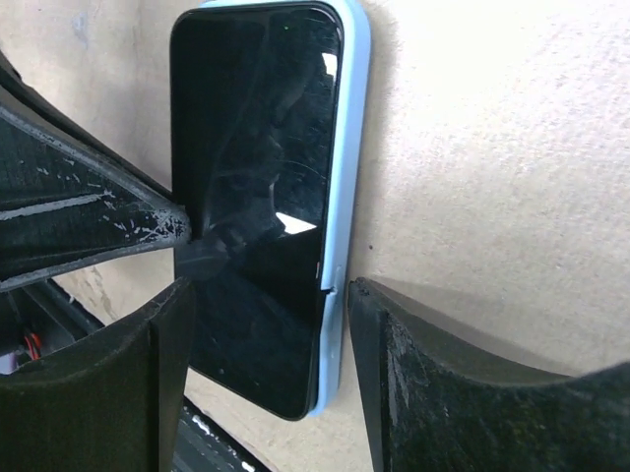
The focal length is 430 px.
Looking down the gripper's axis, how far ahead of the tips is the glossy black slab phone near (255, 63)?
about 4.8 cm

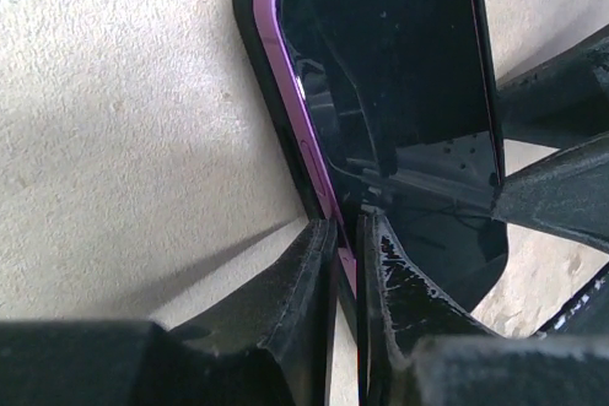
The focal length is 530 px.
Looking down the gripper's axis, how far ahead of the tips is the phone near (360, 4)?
about 3.3 cm

